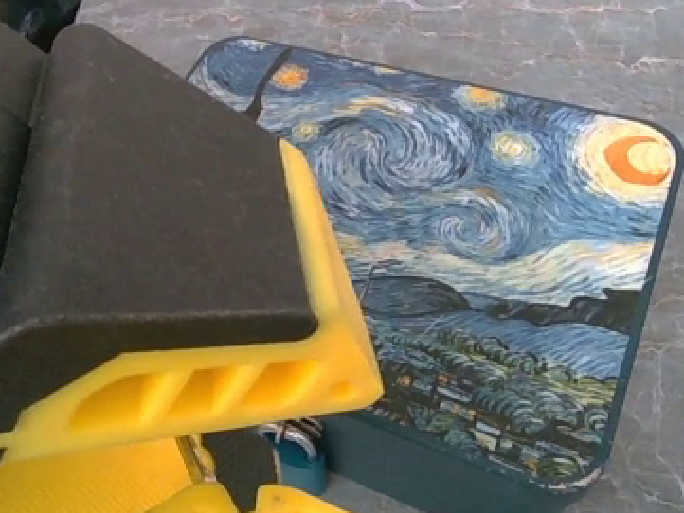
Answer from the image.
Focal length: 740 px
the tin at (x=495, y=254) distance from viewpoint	8.9 inches
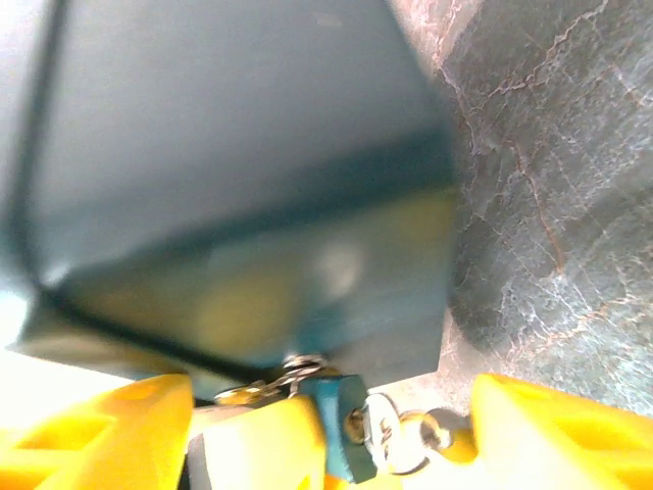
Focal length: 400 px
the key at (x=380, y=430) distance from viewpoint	3.9 inches
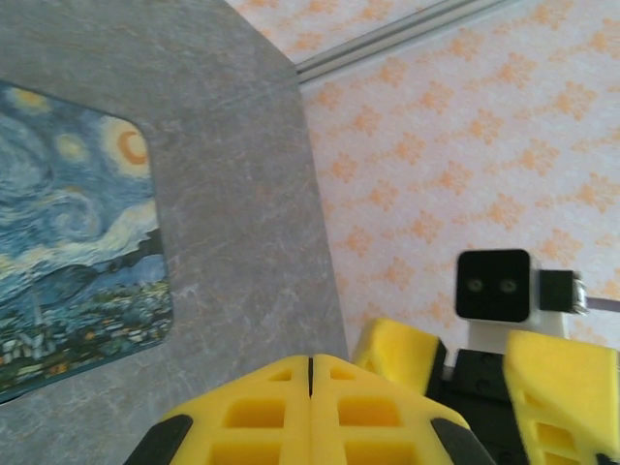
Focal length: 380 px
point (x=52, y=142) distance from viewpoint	6.8 inches
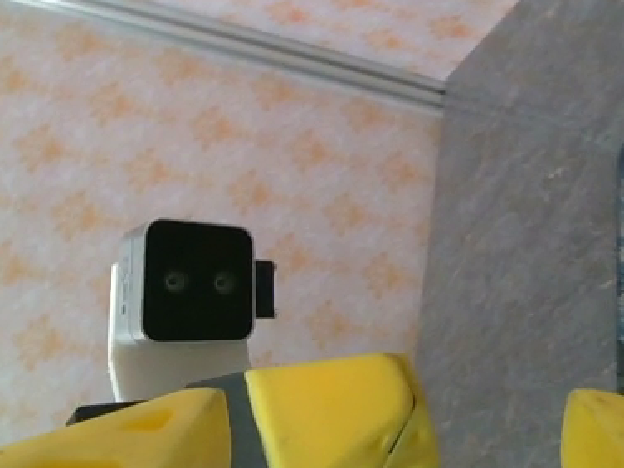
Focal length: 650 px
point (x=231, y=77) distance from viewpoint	33.3 inches
